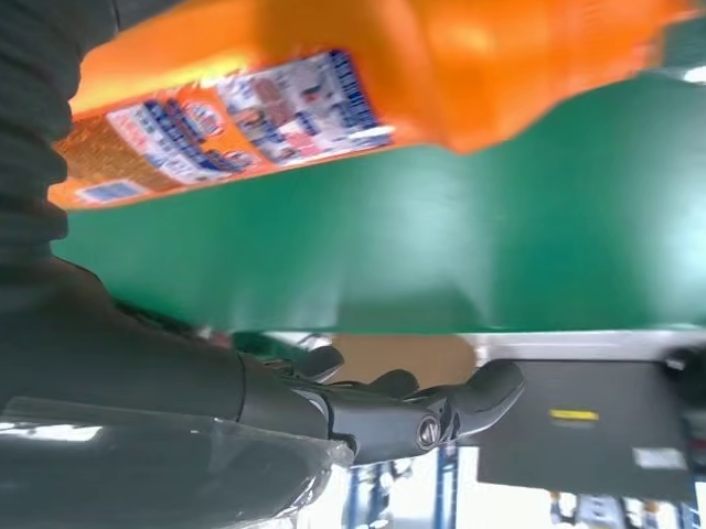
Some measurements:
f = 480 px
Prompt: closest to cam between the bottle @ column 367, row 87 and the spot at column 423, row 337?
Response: The bottle @ column 367, row 87.

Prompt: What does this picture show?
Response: A dark robotic hand is seen close up beside a green surface, with an orange container bearing a printed label nearby and a bright, cluttered background.

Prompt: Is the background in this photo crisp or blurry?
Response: Somewhat blurry

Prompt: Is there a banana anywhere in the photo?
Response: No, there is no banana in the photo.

